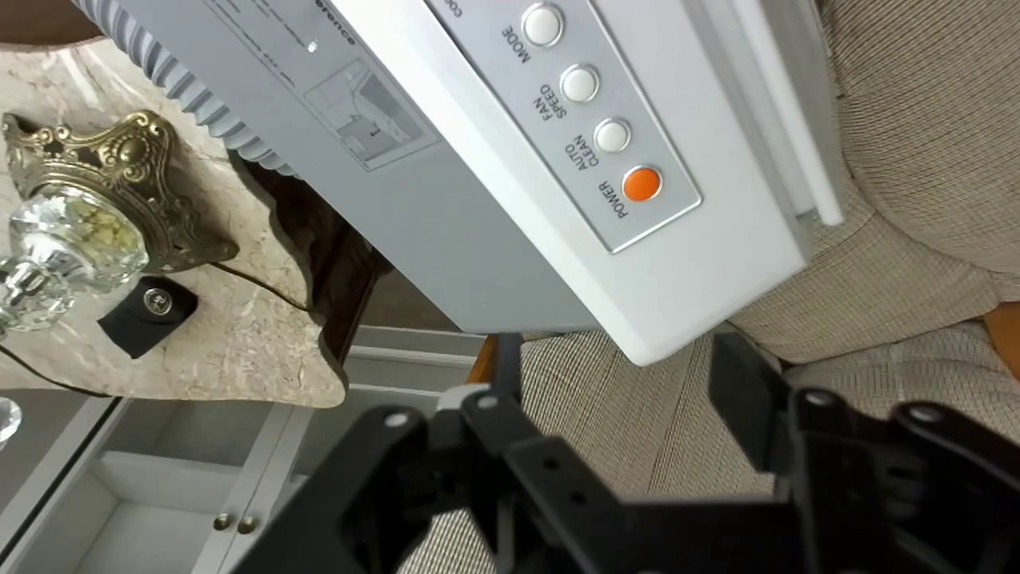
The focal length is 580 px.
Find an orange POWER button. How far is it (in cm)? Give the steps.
Position in the image: (642, 182)
Endpoints: (624, 193), (659, 175)
Apparent size = √((659 − 624)² + (193 − 175)²) = 39 px
True size ≈ 1.6 cm
Depth = focal length × true size ÷ apparent size = 580 × 1.6 ÷ 39 = 23.8 cm
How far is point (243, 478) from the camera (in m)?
1.316
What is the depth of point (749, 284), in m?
0.286
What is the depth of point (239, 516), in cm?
124.4
